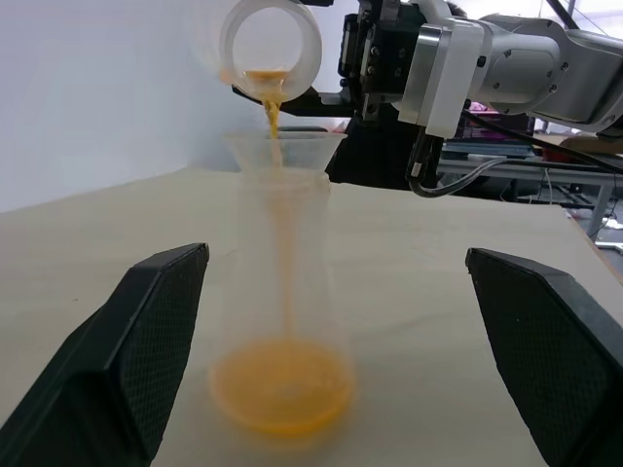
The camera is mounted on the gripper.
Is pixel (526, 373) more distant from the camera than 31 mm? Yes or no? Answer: yes
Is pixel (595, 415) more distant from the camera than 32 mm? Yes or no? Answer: yes
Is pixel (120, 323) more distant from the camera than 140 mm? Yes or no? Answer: no
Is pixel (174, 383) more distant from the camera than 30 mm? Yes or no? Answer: yes
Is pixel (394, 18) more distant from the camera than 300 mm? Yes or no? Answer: no
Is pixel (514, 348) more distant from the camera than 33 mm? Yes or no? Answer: yes
